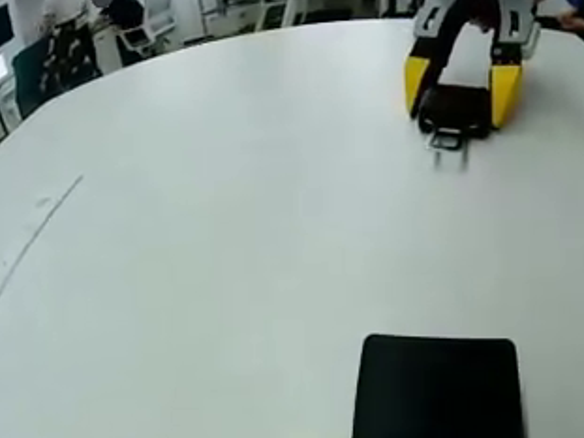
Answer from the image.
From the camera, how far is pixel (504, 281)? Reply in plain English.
Its depth is about 0.163 m.

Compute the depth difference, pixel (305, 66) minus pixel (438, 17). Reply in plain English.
By about 0.180 m.

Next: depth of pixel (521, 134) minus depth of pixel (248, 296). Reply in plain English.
0.063 m more distance.

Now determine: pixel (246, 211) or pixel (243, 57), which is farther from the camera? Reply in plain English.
I'd go with pixel (243, 57).

